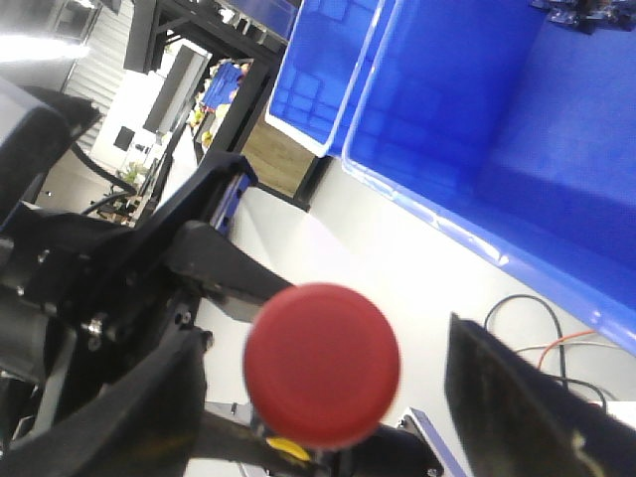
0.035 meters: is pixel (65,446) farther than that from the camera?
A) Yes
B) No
A

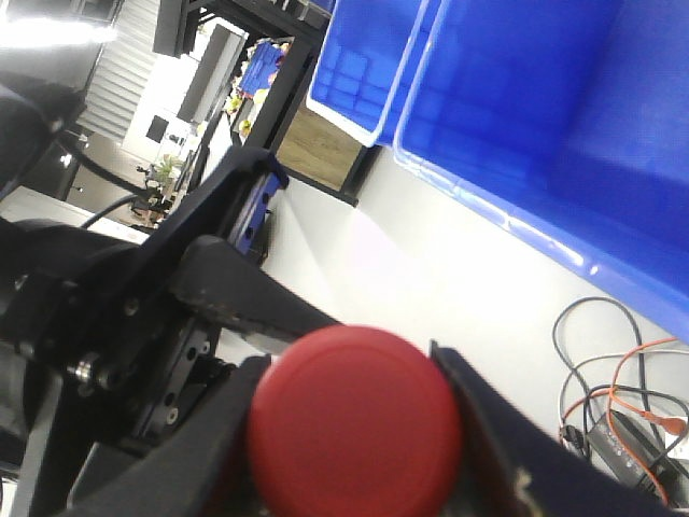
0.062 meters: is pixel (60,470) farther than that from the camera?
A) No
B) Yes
B

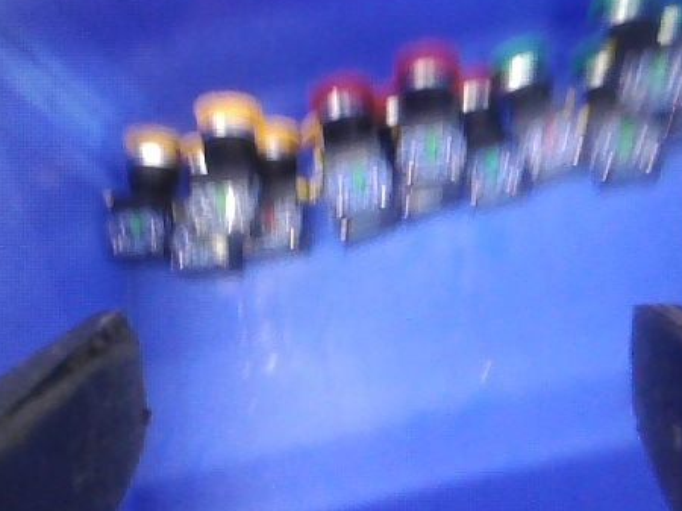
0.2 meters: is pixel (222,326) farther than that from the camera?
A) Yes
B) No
A

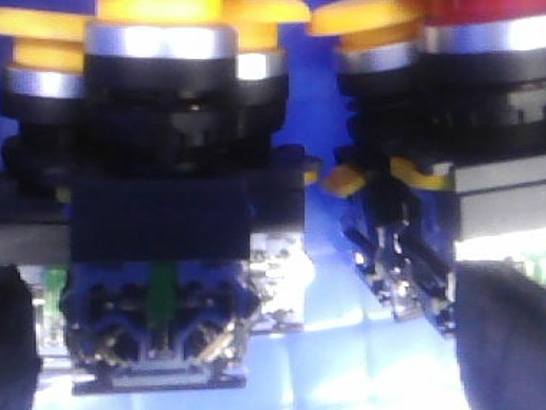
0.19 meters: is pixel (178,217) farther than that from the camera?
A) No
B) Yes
A

